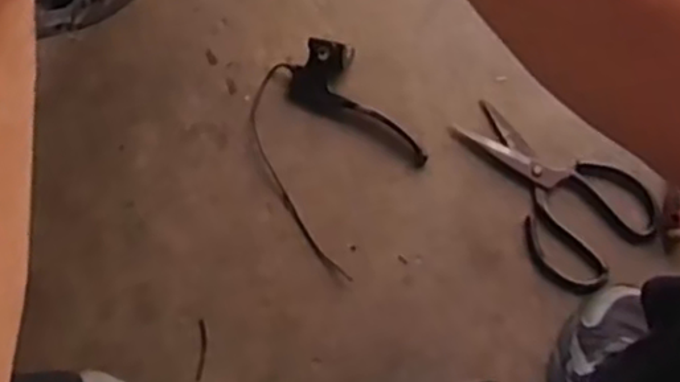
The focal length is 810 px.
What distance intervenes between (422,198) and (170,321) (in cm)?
30.0

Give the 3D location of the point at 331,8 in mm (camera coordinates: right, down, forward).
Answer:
(-10, -211, 931)

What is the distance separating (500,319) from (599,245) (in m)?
0.126

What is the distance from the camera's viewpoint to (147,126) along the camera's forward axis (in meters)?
0.896

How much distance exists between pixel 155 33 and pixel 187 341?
1.156 ft

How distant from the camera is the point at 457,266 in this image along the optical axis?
2.865 ft

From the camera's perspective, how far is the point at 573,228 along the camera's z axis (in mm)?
868

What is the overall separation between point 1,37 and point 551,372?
70.6 cm

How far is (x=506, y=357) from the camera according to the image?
854 millimetres

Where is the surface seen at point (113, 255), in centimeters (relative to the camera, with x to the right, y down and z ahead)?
(-24.5, 7.0, 86.1)

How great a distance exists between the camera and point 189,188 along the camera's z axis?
0.882 m

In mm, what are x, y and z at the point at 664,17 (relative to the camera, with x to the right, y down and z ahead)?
(113, -61, 291)

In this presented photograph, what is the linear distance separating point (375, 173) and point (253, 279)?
17.3 cm

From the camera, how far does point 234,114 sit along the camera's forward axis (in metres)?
0.896

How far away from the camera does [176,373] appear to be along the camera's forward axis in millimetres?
848

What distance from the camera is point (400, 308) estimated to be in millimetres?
847

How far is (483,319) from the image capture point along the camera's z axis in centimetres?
86.5

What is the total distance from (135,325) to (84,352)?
0.060 m
